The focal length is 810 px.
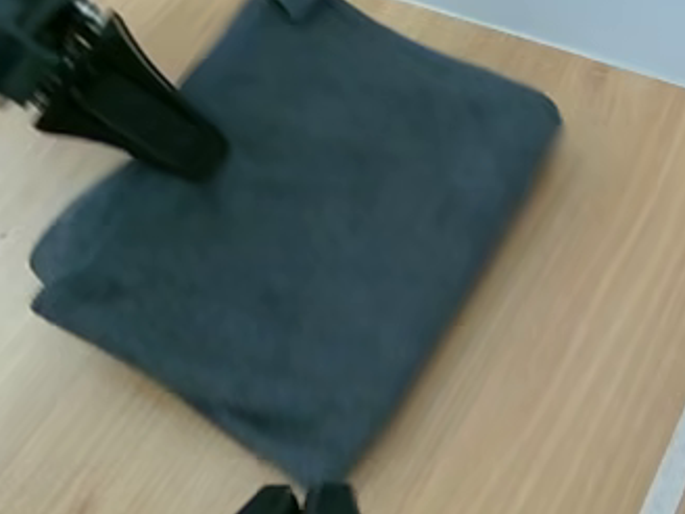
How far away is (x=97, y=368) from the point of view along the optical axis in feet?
1.229

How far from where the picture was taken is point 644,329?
34.1 cm

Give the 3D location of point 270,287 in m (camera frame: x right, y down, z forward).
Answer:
(-0.031, 0.014, 0.363)

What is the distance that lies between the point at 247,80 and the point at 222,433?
178 mm

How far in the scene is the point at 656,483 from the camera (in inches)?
11.95

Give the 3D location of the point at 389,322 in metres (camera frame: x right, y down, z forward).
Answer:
(0.021, 0.029, 0.348)

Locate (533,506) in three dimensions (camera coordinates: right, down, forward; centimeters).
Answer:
(7.5, 9.8, 30.7)

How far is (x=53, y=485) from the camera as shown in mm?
346

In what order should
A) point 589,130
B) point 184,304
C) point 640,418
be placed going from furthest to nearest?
1. point 589,130
2. point 184,304
3. point 640,418

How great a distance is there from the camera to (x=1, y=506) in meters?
0.344

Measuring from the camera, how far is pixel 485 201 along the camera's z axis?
36.9 cm

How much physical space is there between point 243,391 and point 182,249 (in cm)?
7.5

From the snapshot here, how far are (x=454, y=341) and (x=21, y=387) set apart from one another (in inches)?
7.76

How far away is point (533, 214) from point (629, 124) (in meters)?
0.074

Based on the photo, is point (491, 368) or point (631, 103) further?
point (631, 103)

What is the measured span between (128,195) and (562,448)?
8.90 inches

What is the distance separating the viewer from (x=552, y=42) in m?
0.442

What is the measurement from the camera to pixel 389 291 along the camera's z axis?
13.98 inches

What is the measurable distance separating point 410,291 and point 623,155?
0.133 m

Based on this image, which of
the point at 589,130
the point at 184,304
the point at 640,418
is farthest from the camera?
the point at 589,130

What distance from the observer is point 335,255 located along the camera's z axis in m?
0.367

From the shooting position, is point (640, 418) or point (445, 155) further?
point (445, 155)
